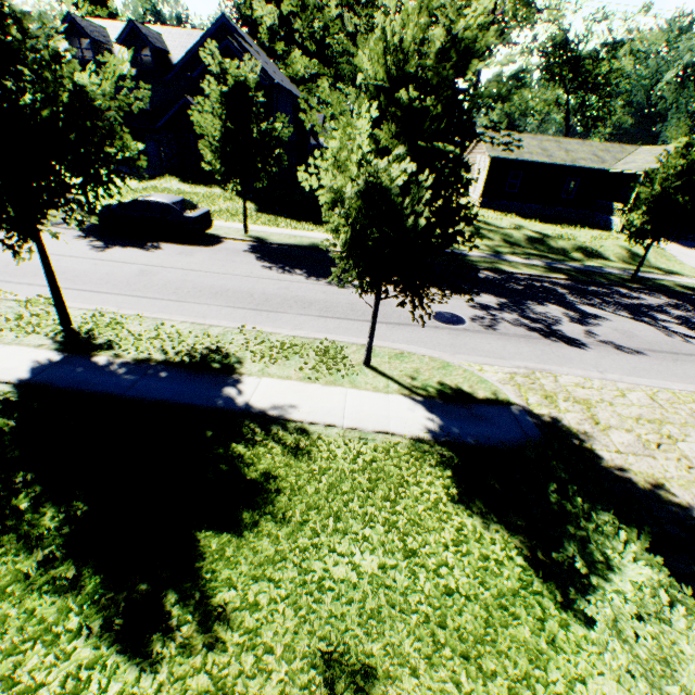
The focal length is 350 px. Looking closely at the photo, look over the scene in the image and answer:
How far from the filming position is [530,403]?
290 inches

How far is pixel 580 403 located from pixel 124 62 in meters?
11.6

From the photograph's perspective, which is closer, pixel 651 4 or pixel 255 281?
pixel 255 281

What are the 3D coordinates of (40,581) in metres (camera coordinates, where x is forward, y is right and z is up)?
(3.40, -3.00, -2.29)

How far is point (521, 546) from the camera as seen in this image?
14.6 ft

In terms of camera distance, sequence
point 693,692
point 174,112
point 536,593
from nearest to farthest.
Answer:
point 693,692
point 536,593
point 174,112

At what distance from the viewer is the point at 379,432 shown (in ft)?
19.9

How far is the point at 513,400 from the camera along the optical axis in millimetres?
7316

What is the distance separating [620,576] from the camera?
3.73 meters

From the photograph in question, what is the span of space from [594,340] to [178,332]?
11827 millimetres

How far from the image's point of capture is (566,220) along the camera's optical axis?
30969mm

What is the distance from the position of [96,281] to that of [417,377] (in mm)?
10208

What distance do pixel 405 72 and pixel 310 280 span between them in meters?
8.07

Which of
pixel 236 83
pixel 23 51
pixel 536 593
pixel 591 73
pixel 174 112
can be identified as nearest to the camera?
pixel 536 593

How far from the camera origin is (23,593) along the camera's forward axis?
327cm

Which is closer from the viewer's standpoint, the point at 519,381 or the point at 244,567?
the point at 244,567

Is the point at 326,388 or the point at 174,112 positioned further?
the point at 174,112

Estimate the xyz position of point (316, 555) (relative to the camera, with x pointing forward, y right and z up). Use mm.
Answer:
(3928, -350, -2351)

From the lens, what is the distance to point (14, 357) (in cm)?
689

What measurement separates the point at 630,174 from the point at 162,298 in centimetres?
3838

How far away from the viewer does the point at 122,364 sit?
7055 millimetres

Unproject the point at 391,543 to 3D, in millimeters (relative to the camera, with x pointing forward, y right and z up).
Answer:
(4156, 526, -2344)

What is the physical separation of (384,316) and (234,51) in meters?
23.5
